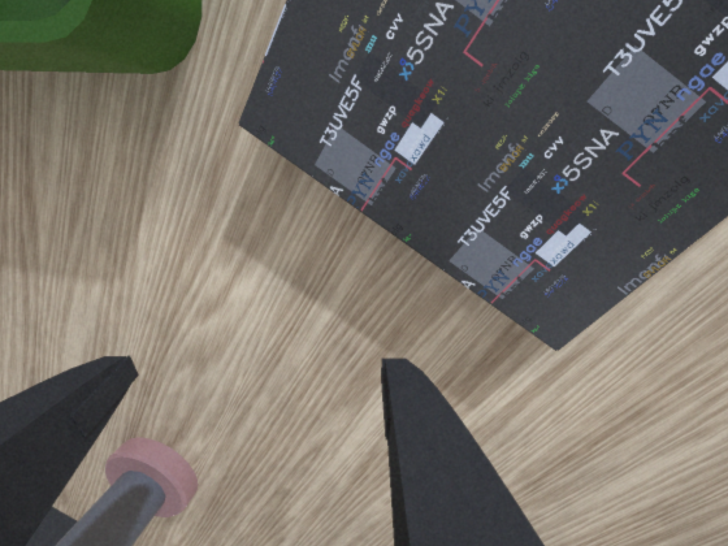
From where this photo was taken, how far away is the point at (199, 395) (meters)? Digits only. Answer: 0.262
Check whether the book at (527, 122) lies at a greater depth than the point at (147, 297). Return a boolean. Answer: false
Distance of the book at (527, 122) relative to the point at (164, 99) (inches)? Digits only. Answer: 7.5
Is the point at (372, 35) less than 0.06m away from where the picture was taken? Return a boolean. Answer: false
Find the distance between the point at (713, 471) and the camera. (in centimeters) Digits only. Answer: 19.8
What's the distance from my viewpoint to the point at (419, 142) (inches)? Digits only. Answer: 5.5
